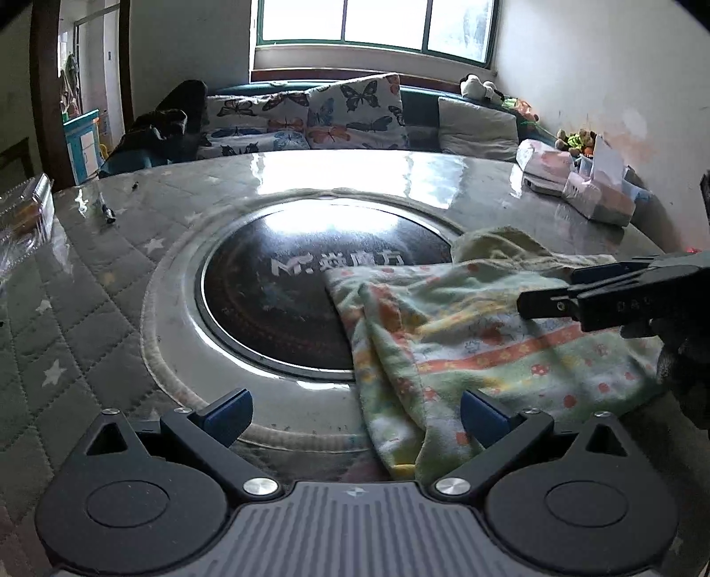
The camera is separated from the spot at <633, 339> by 203 millimetres.
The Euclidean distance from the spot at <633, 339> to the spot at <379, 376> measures 220 millimetres.
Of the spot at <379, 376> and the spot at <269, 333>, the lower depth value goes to the spot at <379, 376>.
